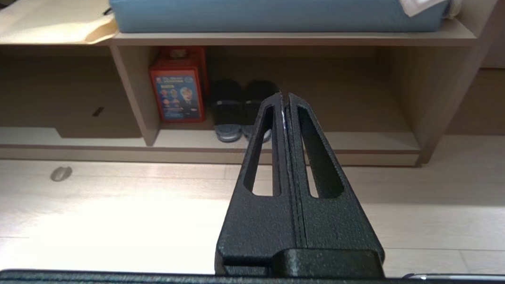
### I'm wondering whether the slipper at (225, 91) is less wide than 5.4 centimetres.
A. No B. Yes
A

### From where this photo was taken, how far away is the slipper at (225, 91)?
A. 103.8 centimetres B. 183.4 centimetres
A

